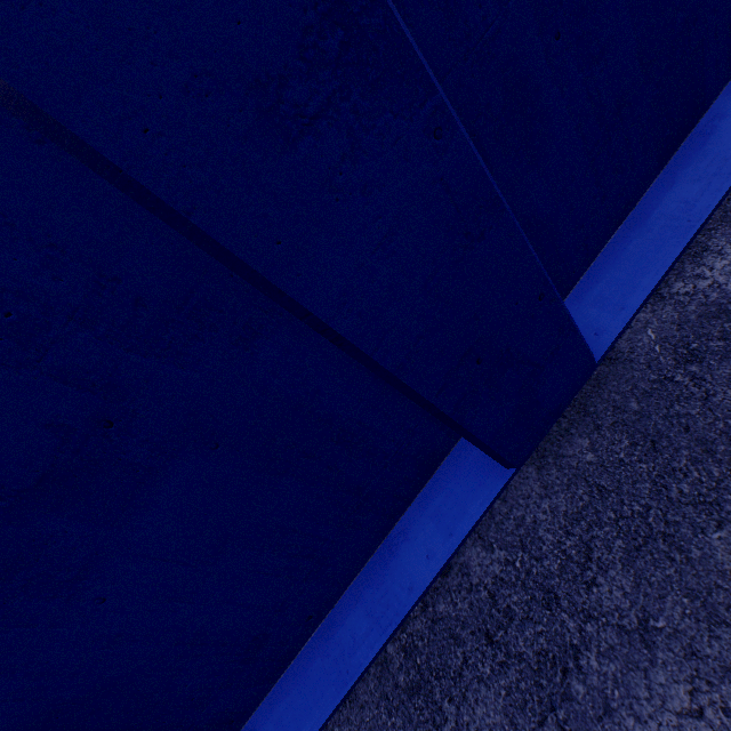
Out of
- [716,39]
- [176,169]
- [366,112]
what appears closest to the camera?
[176,169]

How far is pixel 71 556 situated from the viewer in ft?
5.90

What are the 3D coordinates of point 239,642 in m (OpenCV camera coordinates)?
(-0.89, 1.96, 2.59)

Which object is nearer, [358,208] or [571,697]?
[358,208]

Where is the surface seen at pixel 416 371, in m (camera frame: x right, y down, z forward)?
(0.24, 0.03, 1.75)

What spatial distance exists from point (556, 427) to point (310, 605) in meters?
2.27

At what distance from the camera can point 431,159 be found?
138 centimetres

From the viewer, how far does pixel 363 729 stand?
2.42 meters

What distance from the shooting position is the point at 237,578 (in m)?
2.36

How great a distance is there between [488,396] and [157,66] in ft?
6.33

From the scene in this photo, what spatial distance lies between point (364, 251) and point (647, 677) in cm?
233

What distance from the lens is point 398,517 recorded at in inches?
115

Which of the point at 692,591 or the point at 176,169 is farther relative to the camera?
the point at 692,591

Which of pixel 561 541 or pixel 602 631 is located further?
pixel 561 541

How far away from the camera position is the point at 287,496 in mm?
2301

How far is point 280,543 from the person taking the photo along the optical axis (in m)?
2.42

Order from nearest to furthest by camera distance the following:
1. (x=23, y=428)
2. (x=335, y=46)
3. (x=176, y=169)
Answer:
(x=176, y=169), (x=335, y=46), (x=23, y=428)

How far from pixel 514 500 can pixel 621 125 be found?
2656 millimetres

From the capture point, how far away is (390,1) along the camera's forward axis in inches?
45.3

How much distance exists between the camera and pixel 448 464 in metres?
2.89

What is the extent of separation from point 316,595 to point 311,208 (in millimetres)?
2783

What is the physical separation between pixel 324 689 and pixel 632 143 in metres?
4.52

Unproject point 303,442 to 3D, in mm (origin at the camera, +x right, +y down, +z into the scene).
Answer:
(-376, 466, 2207)
